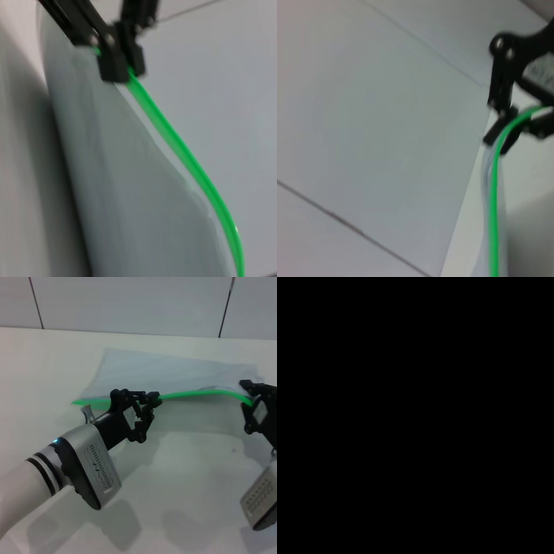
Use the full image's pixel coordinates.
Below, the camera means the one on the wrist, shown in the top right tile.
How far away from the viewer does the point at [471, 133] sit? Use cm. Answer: 63.8 centimetres
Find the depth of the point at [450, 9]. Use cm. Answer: 77.0 centimetres
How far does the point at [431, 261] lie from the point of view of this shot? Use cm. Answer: 47.9 centimetres
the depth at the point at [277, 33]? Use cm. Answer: 53.3 centimetres
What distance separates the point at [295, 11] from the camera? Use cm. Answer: 57.0 centimetres
